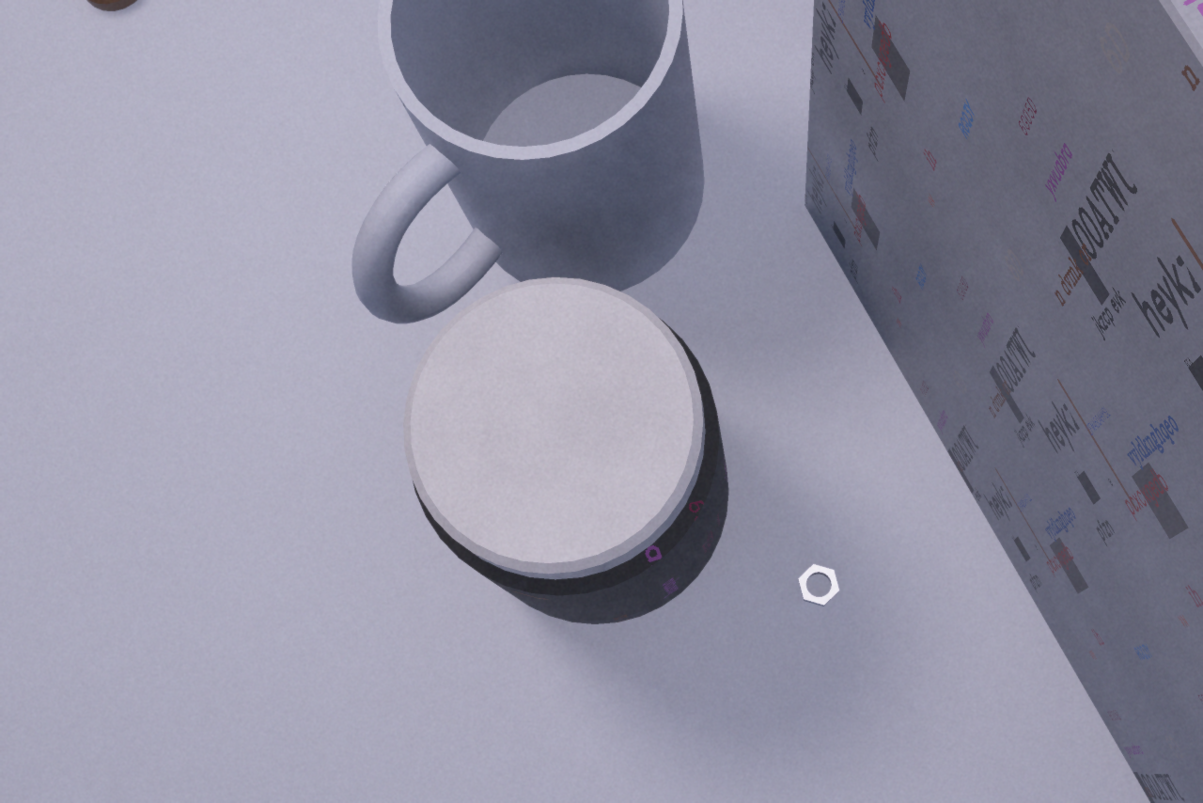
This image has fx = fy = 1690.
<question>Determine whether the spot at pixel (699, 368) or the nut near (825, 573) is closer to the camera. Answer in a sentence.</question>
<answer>That's the spot at pixel (699, 368).</answer>
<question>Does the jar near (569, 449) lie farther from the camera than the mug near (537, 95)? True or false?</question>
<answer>False</answer>
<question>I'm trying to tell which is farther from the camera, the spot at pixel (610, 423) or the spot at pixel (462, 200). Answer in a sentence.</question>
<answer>I think the spot at pixel (462, 200).</answer>
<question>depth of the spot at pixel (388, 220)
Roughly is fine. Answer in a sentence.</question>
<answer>The spot at pixel (388, 220) sits about 39 cm away.</answer>
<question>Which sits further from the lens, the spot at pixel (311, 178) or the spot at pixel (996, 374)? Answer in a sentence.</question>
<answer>The spot at pixel (311, 178) sits farther back.</answer>
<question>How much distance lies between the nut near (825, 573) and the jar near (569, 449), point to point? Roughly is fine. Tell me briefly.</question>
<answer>Estimated: 11 cm.</answer>
